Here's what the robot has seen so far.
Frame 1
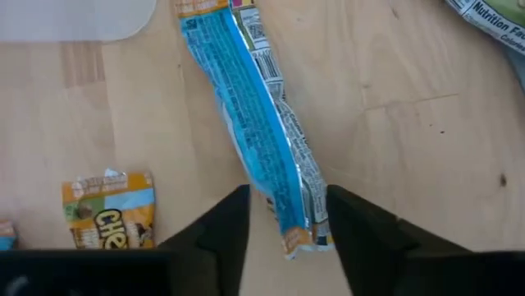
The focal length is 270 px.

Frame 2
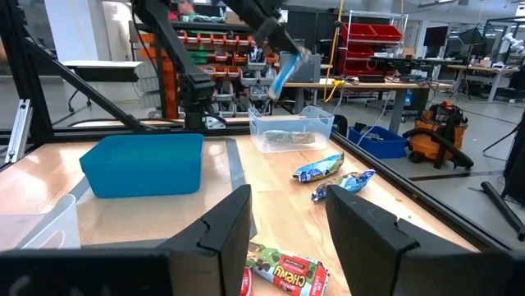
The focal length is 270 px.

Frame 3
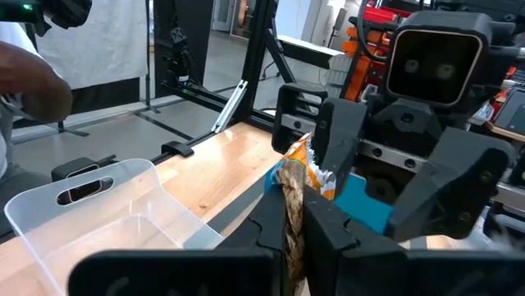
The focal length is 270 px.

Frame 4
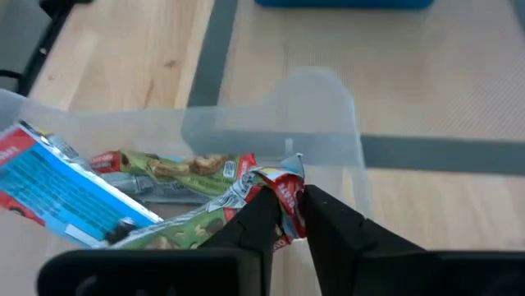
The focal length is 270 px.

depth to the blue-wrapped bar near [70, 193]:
0.14 meters
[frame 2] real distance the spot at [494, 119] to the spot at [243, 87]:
4.23 meters
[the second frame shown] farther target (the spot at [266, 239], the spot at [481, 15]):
the spot at [481, 15]
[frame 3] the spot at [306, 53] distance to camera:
3.96 meters
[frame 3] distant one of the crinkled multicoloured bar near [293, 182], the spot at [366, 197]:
the spot at [366, 197]
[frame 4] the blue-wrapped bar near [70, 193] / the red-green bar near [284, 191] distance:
0.12 meters
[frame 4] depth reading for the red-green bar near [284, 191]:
0.10 meters
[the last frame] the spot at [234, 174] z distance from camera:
0.16 meters
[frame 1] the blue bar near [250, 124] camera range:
0.12 meters
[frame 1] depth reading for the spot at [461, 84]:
0.13 meters
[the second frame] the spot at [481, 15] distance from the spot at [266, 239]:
6.03 meters
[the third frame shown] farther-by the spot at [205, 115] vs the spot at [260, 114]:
2.01 meters
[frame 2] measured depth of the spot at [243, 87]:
2.41 meters
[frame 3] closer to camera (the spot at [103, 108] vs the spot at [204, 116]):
the spot at [103, 108]
